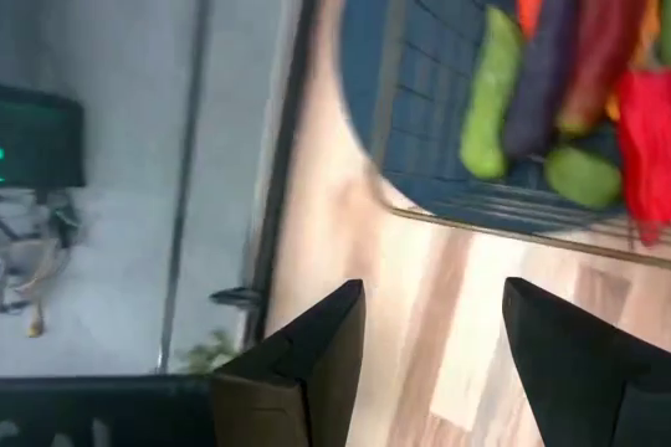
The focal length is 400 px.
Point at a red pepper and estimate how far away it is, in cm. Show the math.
Position in the image: (654, 137)
Opposite edges: (650, 70), (655, 241)
Apparent size = sqrt((655 - 650)**2 + (241 - 70)**2) = 171 px
Real size ~ 11.6 cm
Depth = focal length * real size / apparent size = 400 * 11.6 / 171 = 27.1 cm
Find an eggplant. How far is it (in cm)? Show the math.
Position in the image: (546, 72)
Opposite edges: (519, 72), (566, 85)
Apparent size = sqrt((566 - 519)**2 + (85 - 72)**2) = 49 px
Real size ~ 3.3 cm
Depth = focal length * real size / apparent size = 400 * 3.3 / 49 = 26.9 cm
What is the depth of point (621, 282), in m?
0.317
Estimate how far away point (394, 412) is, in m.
0.421
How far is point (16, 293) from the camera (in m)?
2.463
